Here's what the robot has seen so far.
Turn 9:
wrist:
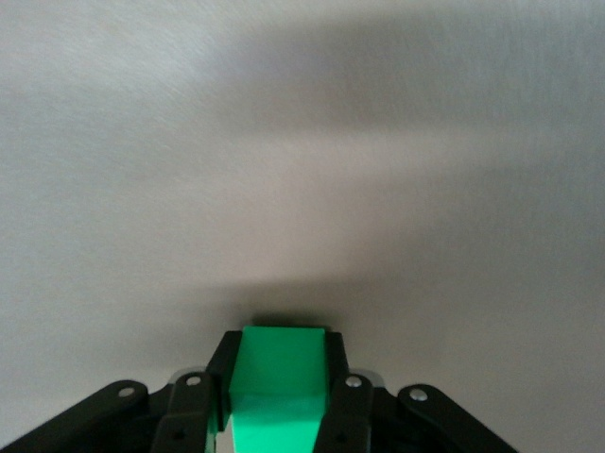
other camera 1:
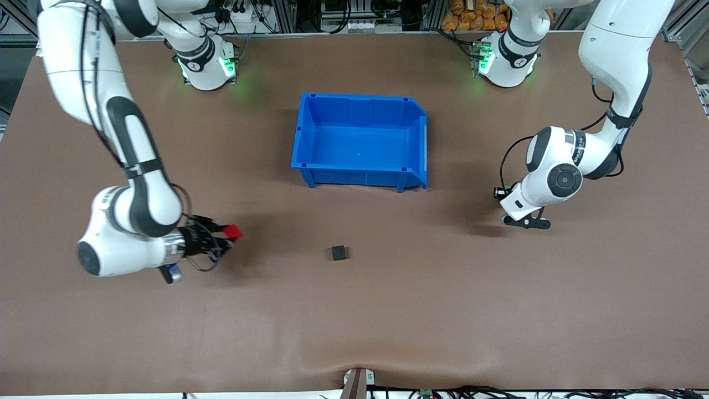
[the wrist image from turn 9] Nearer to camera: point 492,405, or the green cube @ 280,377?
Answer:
The green cube @ 280,377 is nearer the lens.
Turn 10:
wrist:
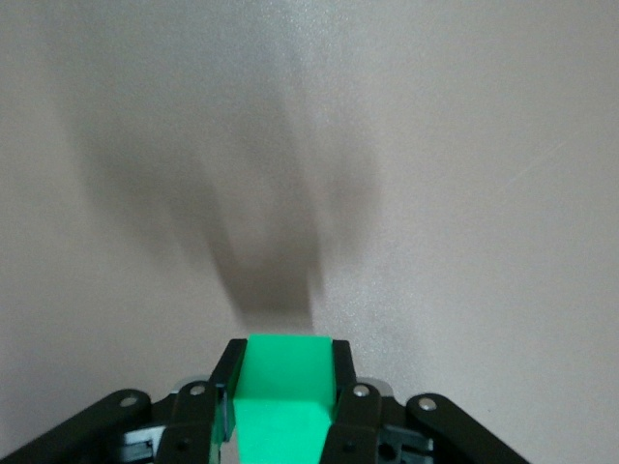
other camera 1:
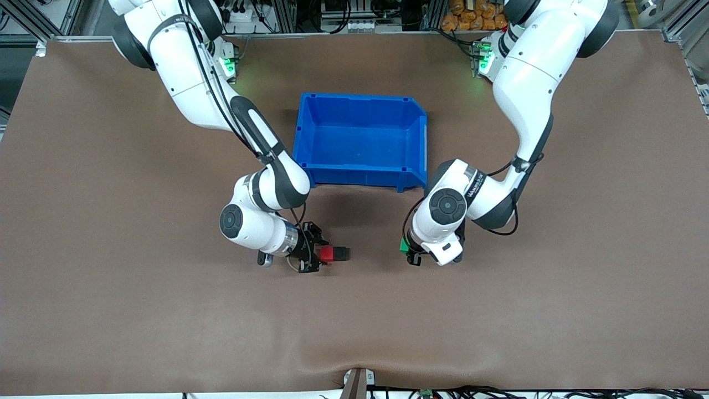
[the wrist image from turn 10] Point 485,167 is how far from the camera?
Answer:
Its depth is about 178 millimetres.
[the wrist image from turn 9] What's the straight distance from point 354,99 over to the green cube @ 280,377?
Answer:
Estimated: 99 millimetres.
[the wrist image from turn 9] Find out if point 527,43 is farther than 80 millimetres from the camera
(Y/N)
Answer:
Y
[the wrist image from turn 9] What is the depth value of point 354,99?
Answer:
122 millimetres, roughly.
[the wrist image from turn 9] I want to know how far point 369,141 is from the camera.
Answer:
The camera is 127 millimetres from point 369,141.
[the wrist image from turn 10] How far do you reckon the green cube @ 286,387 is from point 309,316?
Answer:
About 74 millimetres.
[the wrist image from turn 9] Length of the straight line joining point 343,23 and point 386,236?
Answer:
Roughly 75 millimetres in a straight line.
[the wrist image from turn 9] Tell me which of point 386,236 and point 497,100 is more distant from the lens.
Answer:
Point 386,236, it's more distant.
